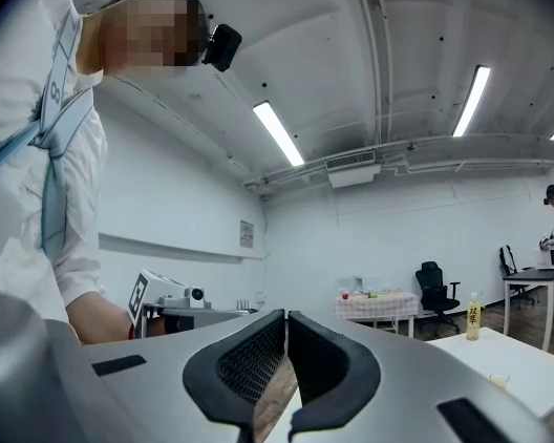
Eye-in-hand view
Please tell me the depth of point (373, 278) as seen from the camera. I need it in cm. 200.2
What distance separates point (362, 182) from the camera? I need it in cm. 297.1
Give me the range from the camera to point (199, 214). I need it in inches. 94.9
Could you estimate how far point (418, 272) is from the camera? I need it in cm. 210.1
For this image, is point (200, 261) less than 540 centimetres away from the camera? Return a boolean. true
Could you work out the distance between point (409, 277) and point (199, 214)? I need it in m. 3.821
